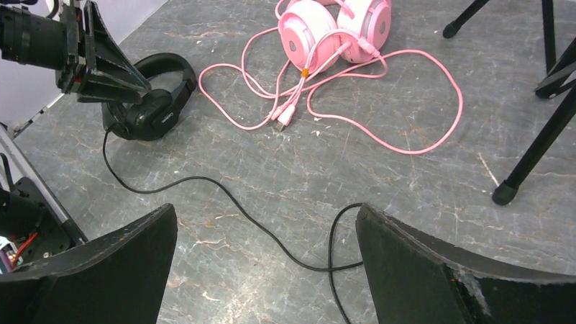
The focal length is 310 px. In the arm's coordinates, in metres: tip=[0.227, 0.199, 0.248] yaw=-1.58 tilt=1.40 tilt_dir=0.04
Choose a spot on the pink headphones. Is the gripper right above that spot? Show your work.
Pink headphones: at (308, 27)
Where the gripper would land: (319, 287)
Offset right in the picture ≈ 0.020 m (measured in the arm's xy plane; from this camera angle, the point appears left of the landing spot)
Offset up in the picture ≈ 0.317 m
Picture right, in the arm's axes = (cos(yaw), sin(yaw)) = (cos(-1.58), sin(-1.58)) = (-0.009, -1.000)
Picture up, in the arm's axes = (-sin(yaw), cos(yaw)) = (1.000, -0.009)
Move = offset right · picture right + offset up · picture up = 0.020 · (-0.009, -1.000) + 0.317 · (1.000, -0.009) = (0.317, -0.023) m
New position = tip + move = (0.227, 0.199) + (0.317, -0.023) = (0.544, 0.176) m
Length of the move = √(0.317² + (-0.023)²) = 0.318 m
Lined up (within 0.02 m)? 0.318 ≥ 0.02, so no
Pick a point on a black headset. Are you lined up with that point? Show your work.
Black headset: at (142, 122)
Where the gripper would land: (319, 287)
Offset right in the picture ≈ -0.238 m
Offset up in the picture ≈ 0.235 m
Picture right, in the arm's axes = (cos(yaw), sin(yaw)) = (cos(-1.58), sin(-1.58)) = (-0.009, -1.000)
Picture up, in the arm's axes = (-sin(yaw), cos(yaw)) = (1.000, -0.009)
Move = offset right · picture right + offset up · picture up = -0.238 · (-0.009, -1.000) + 0.235 · (1.000, -0.009) = (0.237, 0.236) m
New position = tip + move = (0.227, 0.199) + (0.237, 0.236) = (0.464, 0.435) m
Length of the move = √(0.237² + 0.236²) = 0.334 m
Lined up (within 0.02 m)? 0.334 ≥ 0.02, so no
